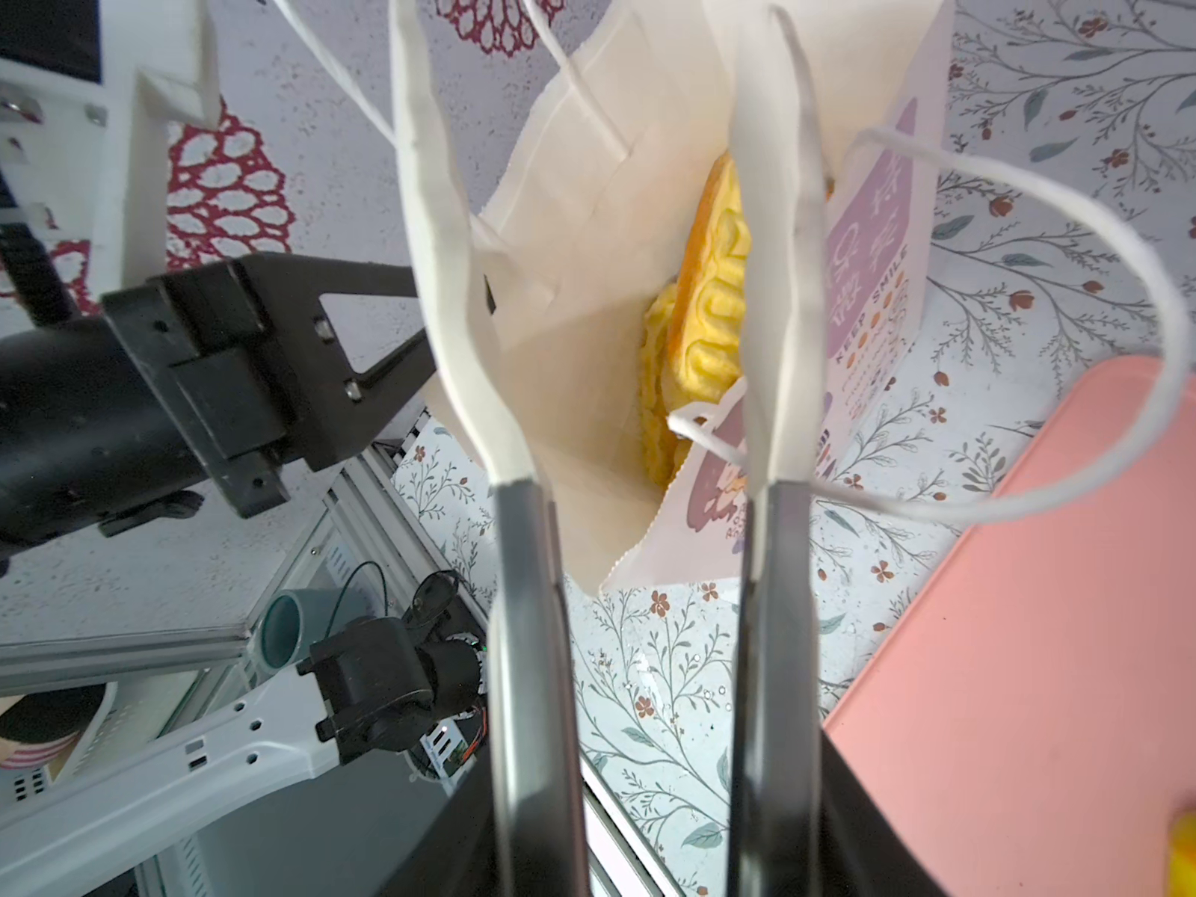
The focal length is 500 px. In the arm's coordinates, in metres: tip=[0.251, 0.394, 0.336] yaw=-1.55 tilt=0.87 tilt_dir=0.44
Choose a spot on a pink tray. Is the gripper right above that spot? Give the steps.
Pink tray: pixel (1132, 658)
Going straight down, the gripper lands at: (655, 722)
Error right in the picture ≈ 0.159 m
Error up in the picture ≈ -0.011 m (measured in the arm's xy plane; from this camera angle, the point appears above the landing spot)
Picture right, in the arm's axes = (cos(yaw), sin(yaw)) = (cos(-1.55), sin(-1.55)) = (0.021, -1.000)
Picture up, in the arm's axes = (-sin(yaw), cos(yaw)) = (1.000, 0.021)
Move = error right × picture right + error up × picture up = 0.159 × (0.021, -1.000) + (-0.011) × (1.000, 0.021) = (-0.008, -0.159) m
Goal = tip + move = (0.251, 0.394) + (-0.008, -0.159) = (0.243, 0.235) m
Distance to move = √((-0.008)² + (-0.159)²) = 0.159 m
Lined up (within 0.02 m)? 0.159 ≥ 0.02, so no
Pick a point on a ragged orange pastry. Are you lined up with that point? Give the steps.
Ragged orange pastry: pixel (688, 356)
Going straight down, the gripper lands at: (655, 722)
Error right in the picture ≈ -0.039 m (measured in the arm's xy plane; from this camera angle, the point appears right of the landing spot)
Error up in the picture ≈ 0.130 m
Picture right, in the arm's axes = (cos(yaw), sin(yaw)) = (cos(-1.55), sin(-1.55)) = (0.021, -1.000)
Picture up, in the arm's axes = (-sin(yaw), cos(yaw)) = (1.000, 0.021)
Move = error right × picture right + error up × picture up = -0.039 × (0.021, -1.000) + 0.130 × (1.000, 0.021) = (0.129, 0.042) m
Goal = tip + move = (0.251, 0.394) + (0.129, 0.042) = (0.380, 0.436) m
Distance to move = √(0.129² + 0.042²) = 0.136 m
Lined up (within 0.02 m)? 0.136 ≥ 0.02, so no
